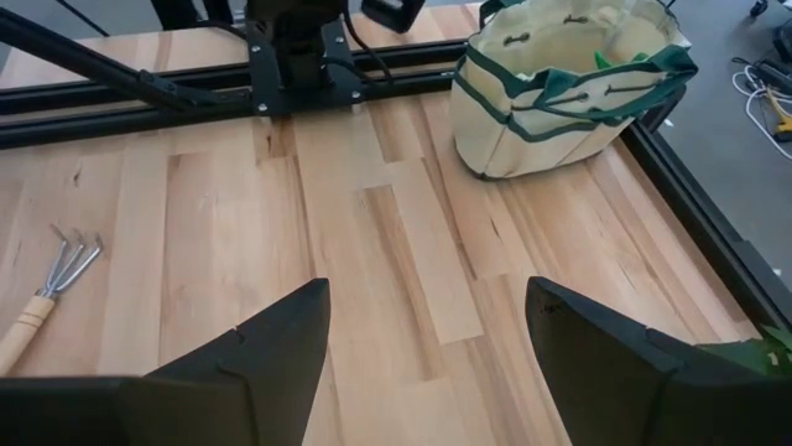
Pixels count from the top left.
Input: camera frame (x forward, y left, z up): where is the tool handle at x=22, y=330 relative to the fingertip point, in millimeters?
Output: [213, 310, -67]
